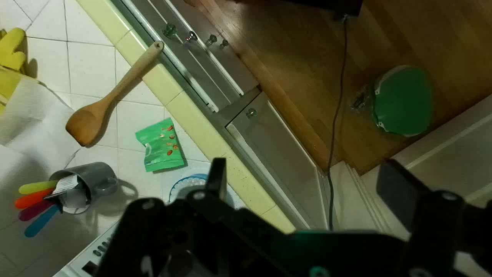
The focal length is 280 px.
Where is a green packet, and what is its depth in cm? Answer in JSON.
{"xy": [158, 137], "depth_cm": 59.7}
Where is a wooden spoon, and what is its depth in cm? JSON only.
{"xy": [87, 120], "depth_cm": 60.9}
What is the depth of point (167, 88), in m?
0.571
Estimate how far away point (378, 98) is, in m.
1.190
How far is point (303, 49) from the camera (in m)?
1.336
